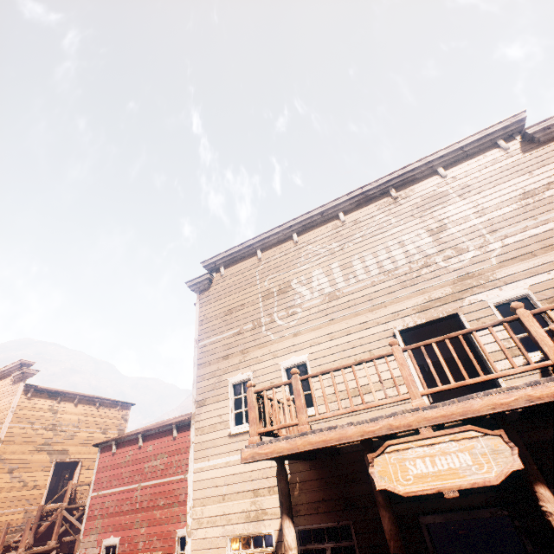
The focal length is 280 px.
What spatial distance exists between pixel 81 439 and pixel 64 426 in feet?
5.06

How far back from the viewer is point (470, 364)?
8953mm

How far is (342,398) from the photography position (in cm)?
762

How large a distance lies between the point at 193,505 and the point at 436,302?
907 cm

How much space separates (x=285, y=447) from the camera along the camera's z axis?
4.60 meters

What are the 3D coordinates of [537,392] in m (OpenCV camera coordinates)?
(3.35, 1.49, 3.57)

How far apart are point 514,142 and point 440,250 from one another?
4639mm

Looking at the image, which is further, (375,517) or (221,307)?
(221,307)

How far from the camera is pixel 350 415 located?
7.34 m

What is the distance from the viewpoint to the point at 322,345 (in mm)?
8625

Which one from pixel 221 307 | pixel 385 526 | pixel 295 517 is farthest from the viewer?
pixel 221 307

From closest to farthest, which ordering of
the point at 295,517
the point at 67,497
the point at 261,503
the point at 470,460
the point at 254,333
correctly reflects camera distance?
1. the point at 470,460
2. the point at 295,517
3. the point at 261,503
4. the point at 254,333
5. the point at 67,497

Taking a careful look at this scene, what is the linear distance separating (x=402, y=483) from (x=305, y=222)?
9.06 meters

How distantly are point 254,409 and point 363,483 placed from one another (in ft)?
11.9

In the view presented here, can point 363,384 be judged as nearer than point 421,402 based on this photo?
No

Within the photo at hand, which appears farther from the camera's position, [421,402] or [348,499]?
[348,499]

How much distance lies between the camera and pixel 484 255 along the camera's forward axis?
7.79 meters

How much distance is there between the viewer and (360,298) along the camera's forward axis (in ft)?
29.0

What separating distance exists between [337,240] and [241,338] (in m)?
5.07

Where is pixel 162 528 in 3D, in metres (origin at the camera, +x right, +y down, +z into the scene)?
(-4.55, 9.97, 10.98)

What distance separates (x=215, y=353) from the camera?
1035 cm

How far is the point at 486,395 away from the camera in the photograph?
3.76m

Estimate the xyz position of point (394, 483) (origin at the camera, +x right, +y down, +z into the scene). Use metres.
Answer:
(1.60, 2.81, 3.77)
